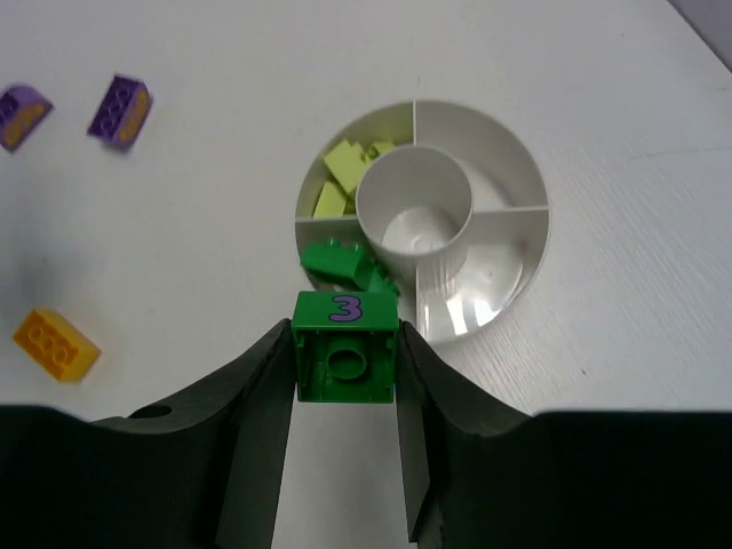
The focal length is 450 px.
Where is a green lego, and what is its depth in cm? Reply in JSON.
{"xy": [344, 331], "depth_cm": 14.2}
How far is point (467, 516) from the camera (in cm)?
5.9
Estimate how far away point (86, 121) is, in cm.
42.9
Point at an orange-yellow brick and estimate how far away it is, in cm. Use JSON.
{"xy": [47, 336], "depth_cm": 36.8}
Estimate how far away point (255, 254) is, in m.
0.372
